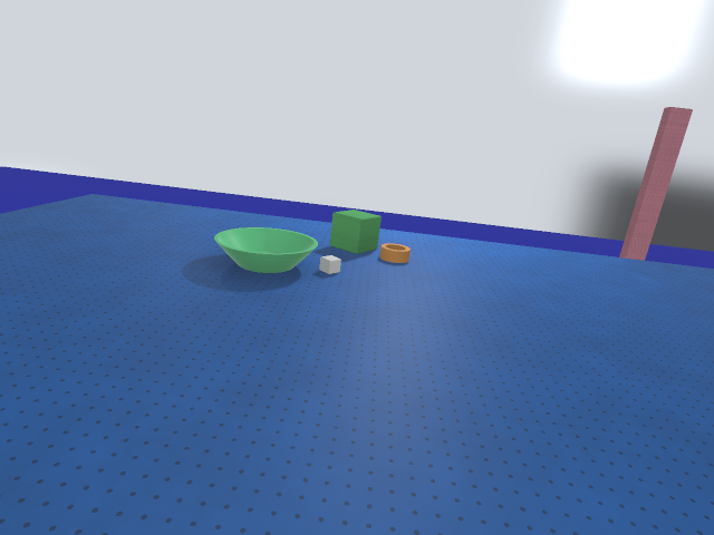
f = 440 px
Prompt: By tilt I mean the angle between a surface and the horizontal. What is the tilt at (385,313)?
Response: Approximately 0 deg.

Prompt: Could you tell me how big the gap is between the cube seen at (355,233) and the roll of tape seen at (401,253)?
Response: Approximately 1.0 inches.

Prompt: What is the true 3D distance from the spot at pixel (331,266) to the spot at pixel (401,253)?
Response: Approximately 5.4 inches.

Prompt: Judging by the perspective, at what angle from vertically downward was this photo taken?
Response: Approximately 73 deg.

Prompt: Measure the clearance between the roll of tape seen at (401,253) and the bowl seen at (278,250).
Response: Approximately 4.8 inches.

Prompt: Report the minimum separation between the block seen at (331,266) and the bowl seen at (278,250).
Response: Approximately 0.6 inches.

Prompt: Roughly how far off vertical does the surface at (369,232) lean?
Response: Approximately 0 deg.

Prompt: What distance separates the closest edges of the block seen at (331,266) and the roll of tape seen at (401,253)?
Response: Approximately 4.3 inches.

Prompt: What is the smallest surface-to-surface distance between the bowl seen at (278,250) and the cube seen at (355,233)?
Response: Approximately 3.4 inches.

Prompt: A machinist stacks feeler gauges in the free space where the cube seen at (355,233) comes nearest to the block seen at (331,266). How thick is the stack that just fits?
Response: Approximately 3.8 inches.

